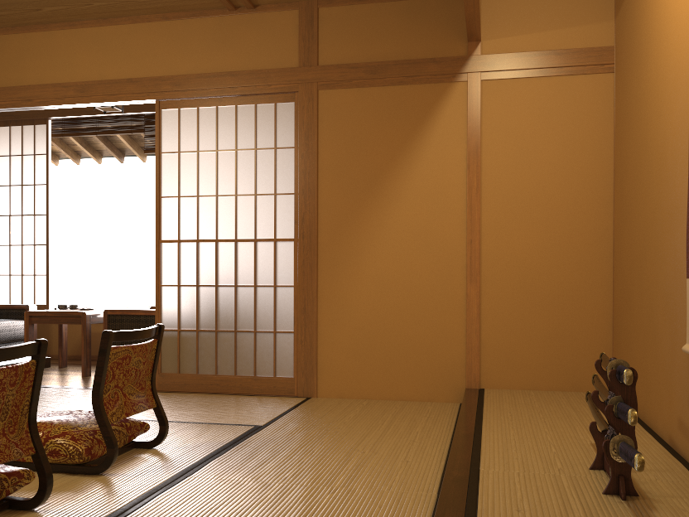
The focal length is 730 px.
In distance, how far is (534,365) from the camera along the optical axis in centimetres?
436

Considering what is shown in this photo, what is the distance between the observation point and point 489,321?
4.42 m

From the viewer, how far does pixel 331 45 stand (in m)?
4.66

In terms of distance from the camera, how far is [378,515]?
2.27 metres

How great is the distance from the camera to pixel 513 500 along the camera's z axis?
2.14 metres

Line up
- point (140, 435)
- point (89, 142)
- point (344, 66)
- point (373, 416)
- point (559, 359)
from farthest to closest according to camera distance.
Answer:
point (89, 142), point (344, 66), point (559, 359), point (373, 416), point (140, 435)

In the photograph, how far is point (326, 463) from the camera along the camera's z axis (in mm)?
2916

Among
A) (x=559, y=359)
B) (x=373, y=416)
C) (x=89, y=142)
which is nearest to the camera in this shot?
(x=373, y=416)

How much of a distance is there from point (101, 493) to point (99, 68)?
11.1ft

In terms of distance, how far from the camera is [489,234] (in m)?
4.43

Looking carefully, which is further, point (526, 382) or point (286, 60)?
point (286, 60)

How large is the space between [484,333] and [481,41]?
5.74ft

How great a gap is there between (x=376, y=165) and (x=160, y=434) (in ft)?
7.26

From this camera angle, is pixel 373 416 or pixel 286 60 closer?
pixel 373 416

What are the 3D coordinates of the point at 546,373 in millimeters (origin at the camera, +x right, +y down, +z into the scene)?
(1186, 676, 4342)

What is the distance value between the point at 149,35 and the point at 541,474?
12.6 feet

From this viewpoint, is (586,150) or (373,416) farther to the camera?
(586,150)

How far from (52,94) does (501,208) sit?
3.10 meters

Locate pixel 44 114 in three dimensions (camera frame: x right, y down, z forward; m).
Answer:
(-2.84, -1.36, 6.90)

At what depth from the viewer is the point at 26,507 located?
2.26 meters

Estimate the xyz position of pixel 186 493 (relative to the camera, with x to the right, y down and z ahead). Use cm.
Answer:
(-54, 81, 248)

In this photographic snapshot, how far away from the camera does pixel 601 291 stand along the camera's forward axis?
169 inches

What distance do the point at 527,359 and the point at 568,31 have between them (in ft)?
6.34
